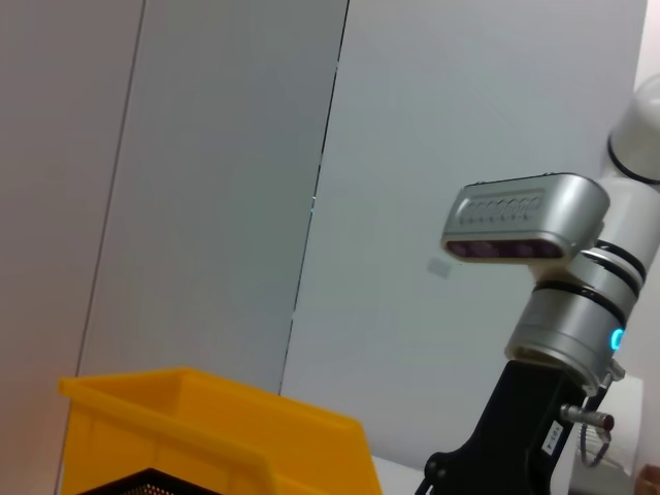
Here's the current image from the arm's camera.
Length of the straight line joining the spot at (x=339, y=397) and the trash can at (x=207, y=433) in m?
0.50 m
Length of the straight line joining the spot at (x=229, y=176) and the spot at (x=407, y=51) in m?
0.35 m
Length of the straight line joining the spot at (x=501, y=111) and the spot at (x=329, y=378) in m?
0.43 m
